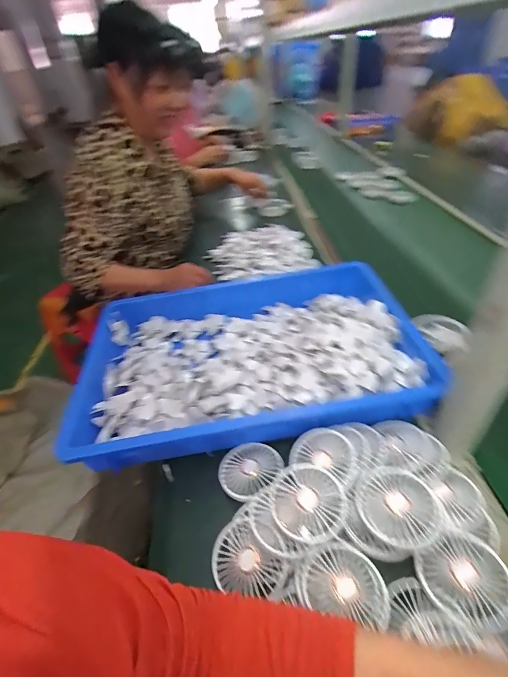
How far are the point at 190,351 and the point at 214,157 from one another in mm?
1242

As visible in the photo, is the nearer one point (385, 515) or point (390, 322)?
point (385, 515)

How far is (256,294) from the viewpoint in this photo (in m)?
0.781

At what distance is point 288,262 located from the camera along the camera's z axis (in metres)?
0.927

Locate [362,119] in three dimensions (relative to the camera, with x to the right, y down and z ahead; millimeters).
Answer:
(648, -1312, 2033)

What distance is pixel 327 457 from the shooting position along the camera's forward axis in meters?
0.451

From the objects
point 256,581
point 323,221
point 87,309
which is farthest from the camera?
point 323,221

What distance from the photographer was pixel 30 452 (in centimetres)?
96.0

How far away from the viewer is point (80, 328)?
1.336m

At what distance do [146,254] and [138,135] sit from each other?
312 millimetres

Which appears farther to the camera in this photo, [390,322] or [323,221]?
[323,221]

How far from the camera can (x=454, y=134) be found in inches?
75.76

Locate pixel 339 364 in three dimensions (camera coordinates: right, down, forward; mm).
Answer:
(132, 40, 521)

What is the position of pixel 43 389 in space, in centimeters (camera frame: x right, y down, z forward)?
(-68.6, 16.6, 110.7)

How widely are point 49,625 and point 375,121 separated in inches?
97.37

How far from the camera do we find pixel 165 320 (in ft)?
2.520

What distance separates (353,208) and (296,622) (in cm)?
144.0

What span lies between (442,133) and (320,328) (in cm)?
199.0

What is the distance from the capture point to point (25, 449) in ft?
3.160

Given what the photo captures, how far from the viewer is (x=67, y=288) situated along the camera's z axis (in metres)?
1.304

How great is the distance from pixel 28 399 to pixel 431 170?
2390mm

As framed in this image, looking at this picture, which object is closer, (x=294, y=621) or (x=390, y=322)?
(x=294, y=621)

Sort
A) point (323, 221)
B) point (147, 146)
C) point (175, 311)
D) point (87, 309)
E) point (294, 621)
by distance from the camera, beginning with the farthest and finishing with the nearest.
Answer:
point (323, 221) > point (87, 309) > point (147, 146) > point (175, 311) > point (294, 621)
